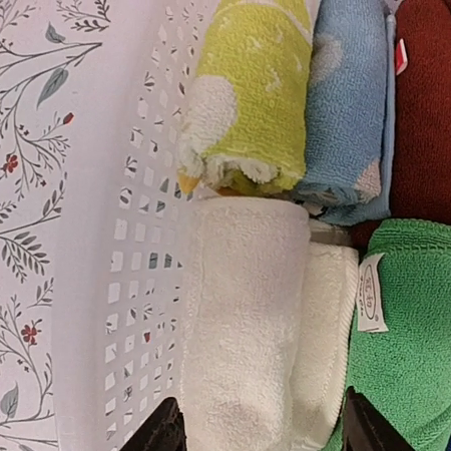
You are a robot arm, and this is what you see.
Query: Is it false that the rust-brown knit sits right of the photo's centre?
Result: No.
Query: Nudging the rust-brown knit so it sits nearer the image's vertical centre line means moving it which way, left or right?
Result: Left.
Query: A person stands in front of the camera, facing it. Which of their hands, right or left, is nearer to the white perforated plastic basket at pixel (115, 314)?
Result: Right.
